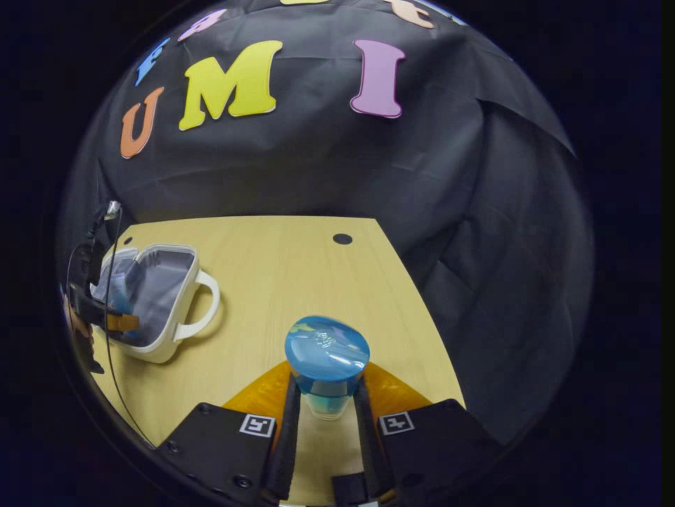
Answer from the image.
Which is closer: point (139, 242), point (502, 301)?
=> point (139, 242)
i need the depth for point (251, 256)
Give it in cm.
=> 51.1
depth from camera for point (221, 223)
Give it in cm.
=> 63.0
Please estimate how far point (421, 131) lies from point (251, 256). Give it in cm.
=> 66.4
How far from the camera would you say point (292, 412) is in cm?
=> 7.6
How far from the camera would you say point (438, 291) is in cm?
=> 104.8
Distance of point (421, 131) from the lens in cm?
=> 57.8
